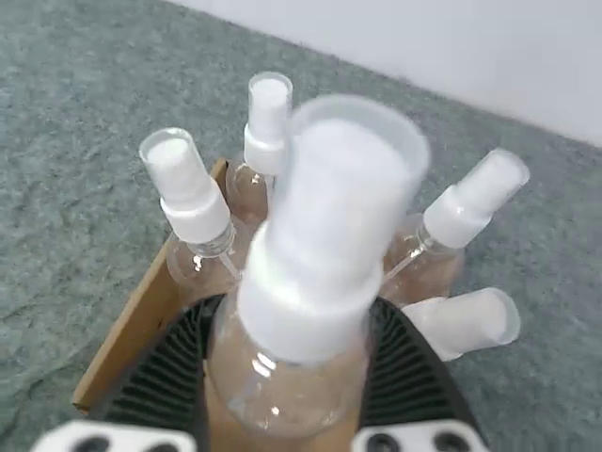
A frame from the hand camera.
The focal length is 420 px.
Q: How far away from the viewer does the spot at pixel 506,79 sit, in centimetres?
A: 36.2 centimetres
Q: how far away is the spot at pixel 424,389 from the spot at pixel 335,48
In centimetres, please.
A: 36.1 centimetres
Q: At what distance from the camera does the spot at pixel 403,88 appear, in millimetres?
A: 398 millimetres
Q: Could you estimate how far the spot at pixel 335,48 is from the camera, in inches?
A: 15.5 inches
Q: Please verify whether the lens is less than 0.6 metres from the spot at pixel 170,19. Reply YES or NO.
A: YES
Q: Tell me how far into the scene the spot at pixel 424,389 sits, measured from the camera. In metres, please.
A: 0.091 metres
